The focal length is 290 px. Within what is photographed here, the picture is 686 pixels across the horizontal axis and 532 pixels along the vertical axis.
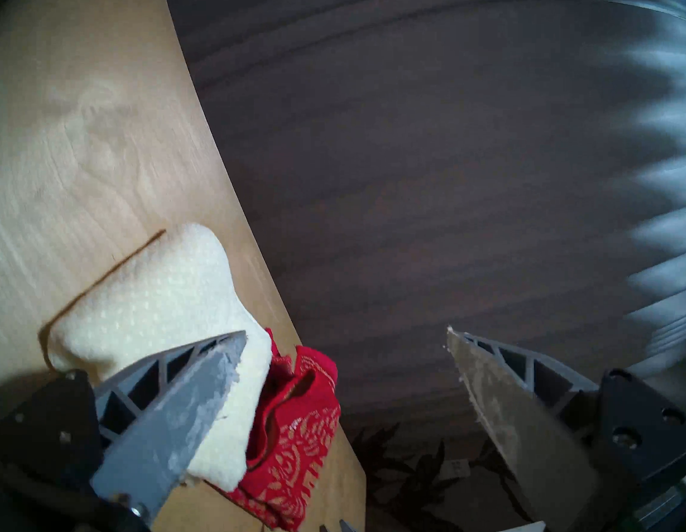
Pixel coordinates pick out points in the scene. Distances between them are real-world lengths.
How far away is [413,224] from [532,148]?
45.7 centimetres

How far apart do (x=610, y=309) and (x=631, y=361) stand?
0.44m

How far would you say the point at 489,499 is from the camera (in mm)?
1056

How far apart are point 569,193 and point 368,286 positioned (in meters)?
0.79

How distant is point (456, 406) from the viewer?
52.57 inches

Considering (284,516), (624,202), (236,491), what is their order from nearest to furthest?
(236,491), (284,516), (624,202)

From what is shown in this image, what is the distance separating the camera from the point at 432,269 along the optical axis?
3.396 ft

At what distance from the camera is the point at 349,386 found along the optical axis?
4.284ft

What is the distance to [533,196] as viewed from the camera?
90.9 cm

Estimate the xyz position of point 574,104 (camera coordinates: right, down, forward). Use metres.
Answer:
(0.740, -0.516, 0.773)

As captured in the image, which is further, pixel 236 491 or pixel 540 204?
pixel 540 204

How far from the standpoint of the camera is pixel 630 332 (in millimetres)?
1113

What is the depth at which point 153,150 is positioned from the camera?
276 mm

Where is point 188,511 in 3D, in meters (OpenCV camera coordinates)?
(-0.135, 0.212, 0.214)

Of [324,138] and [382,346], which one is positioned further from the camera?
[382,346]

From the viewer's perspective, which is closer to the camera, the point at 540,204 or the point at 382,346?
the point at 540,204

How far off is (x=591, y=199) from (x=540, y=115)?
37.5 cm

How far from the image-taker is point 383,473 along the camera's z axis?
3.883 ft

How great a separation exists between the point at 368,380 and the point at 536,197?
0.99 metres

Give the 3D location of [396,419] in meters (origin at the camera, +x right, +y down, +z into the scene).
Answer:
(0.257, 0.748, 1.381)

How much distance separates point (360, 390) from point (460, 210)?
0.89m

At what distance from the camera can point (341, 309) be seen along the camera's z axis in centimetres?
114.4

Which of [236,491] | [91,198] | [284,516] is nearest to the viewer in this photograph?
[91,198]
